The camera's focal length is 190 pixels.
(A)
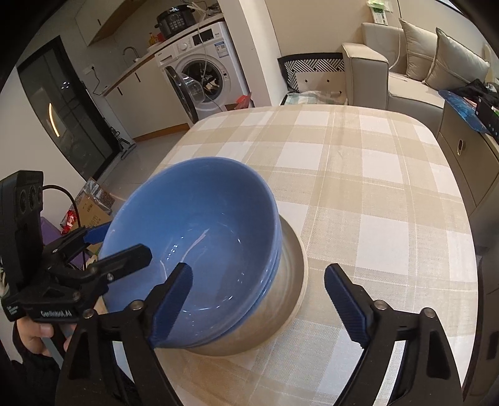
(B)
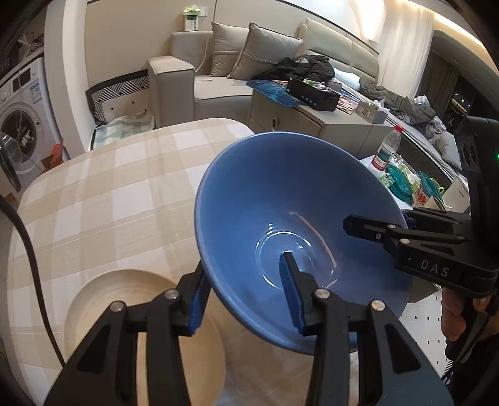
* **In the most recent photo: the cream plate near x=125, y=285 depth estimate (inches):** 8
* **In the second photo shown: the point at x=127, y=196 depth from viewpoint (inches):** 12
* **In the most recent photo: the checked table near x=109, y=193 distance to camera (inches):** 11
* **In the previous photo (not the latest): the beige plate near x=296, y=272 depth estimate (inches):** 8
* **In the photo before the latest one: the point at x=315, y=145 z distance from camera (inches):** 13
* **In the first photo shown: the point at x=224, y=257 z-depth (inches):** 7
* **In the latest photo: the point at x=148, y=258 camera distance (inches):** 9
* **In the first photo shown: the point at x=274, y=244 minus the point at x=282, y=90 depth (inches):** -47
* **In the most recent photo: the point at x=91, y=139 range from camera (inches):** 38
